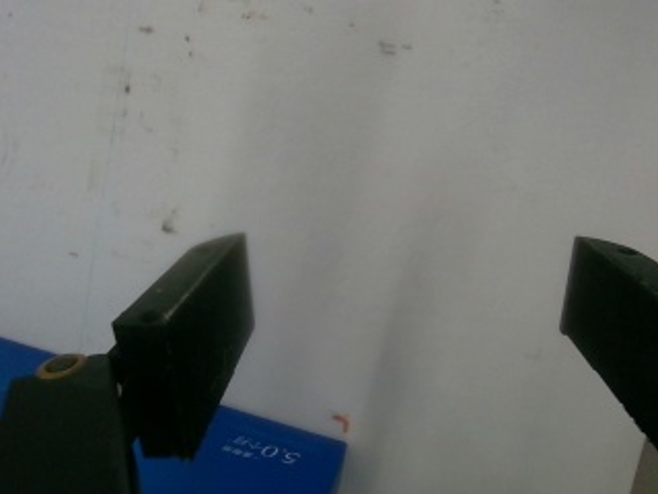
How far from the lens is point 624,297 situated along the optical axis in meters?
0.078

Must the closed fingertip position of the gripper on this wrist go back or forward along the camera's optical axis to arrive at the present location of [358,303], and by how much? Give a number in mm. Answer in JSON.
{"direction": "forward", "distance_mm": 110}

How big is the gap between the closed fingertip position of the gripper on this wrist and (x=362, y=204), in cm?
11.0

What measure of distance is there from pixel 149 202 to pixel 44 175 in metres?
0.063

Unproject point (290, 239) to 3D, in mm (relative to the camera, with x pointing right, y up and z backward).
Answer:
(-19, 4, -227)

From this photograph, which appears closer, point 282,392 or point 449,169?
point 449,169

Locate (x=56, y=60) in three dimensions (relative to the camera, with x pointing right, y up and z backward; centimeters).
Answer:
(-14.4, 9.9, -24.8)

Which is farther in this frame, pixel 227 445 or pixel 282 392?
pixel 282 392

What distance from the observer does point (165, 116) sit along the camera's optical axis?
237 mm

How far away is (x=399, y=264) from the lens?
0.217 metres

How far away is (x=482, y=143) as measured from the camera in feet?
0.676

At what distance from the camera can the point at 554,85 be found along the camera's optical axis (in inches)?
7.80

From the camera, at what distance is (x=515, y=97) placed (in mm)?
202

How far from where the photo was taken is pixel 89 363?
71mm

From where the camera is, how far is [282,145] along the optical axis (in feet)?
0.739

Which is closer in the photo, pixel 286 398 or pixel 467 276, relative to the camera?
pixel 467 276

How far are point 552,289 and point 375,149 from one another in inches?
4.25

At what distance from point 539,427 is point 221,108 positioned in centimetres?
22.3

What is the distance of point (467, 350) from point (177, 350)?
0.169 m

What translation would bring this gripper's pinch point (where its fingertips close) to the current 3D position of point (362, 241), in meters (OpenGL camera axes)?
(-0.002, 0.010, -0.108)

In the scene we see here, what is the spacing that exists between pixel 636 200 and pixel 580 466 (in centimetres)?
13.0

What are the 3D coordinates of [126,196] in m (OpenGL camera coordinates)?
(-0.106, 0.027, -0.244)

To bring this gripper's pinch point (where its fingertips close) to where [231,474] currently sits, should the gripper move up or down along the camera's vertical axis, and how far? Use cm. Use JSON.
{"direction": "down", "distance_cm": 8.5}

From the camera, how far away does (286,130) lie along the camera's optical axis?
224 mm

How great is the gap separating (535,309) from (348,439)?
11.4cm
